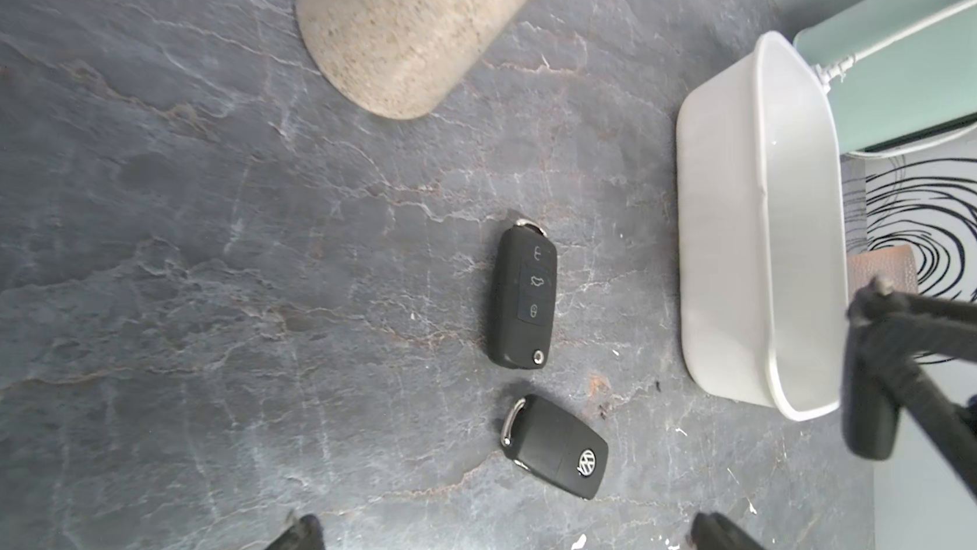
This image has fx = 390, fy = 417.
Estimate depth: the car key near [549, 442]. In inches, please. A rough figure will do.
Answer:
7 inches
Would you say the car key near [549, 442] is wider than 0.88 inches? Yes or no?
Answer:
yes
